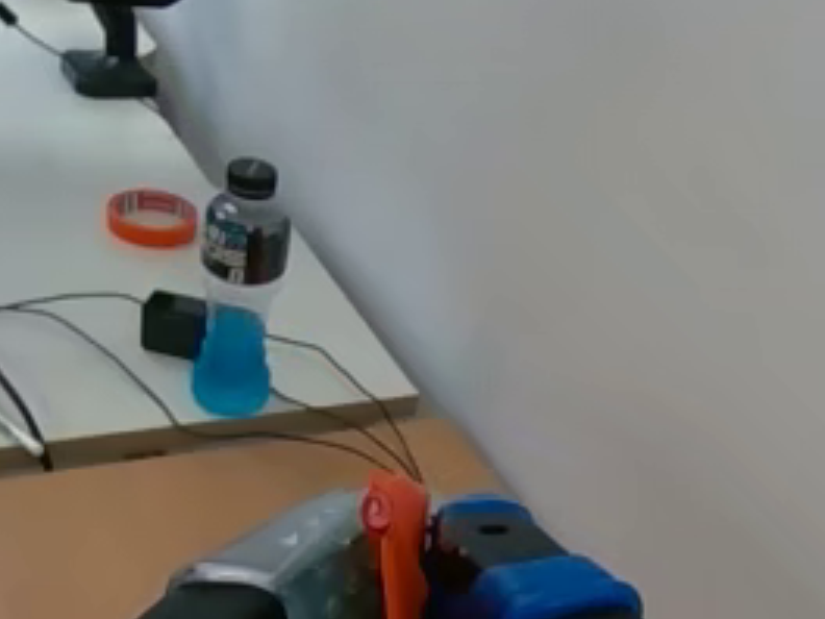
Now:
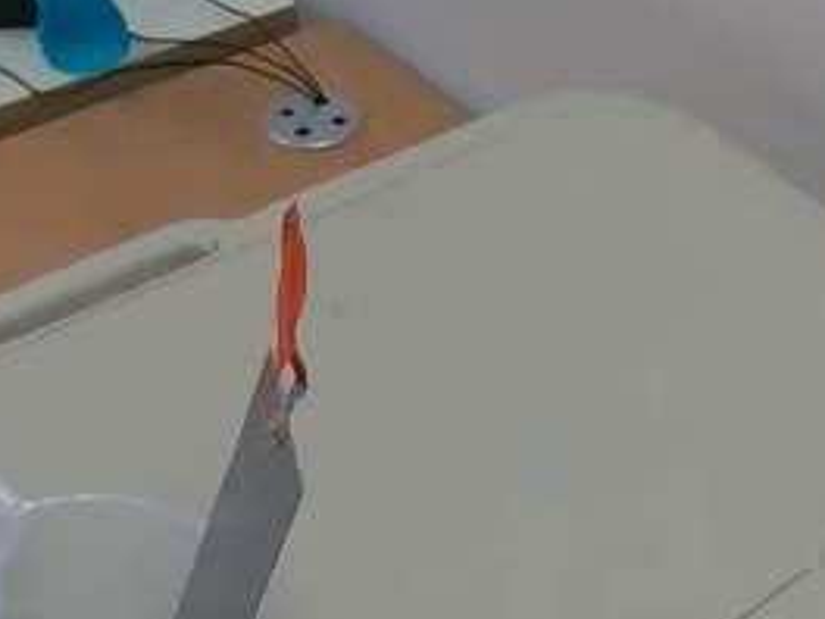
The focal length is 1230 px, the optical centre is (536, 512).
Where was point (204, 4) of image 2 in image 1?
[338, 376]
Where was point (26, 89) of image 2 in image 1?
[169, 419]
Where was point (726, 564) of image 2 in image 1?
out of view
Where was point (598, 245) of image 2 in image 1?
out of view
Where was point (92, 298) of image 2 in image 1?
out of view
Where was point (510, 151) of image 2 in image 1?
out of view
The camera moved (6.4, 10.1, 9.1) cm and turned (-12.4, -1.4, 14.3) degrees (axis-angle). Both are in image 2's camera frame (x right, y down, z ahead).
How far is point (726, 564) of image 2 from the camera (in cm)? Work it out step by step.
In image 1: out of view, so can't triangulate
Estimated depth: about 40.3 cm
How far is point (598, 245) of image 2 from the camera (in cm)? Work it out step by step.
In image 1: out of view, so can't triangulate
Estimated depth: about 50.9 cm
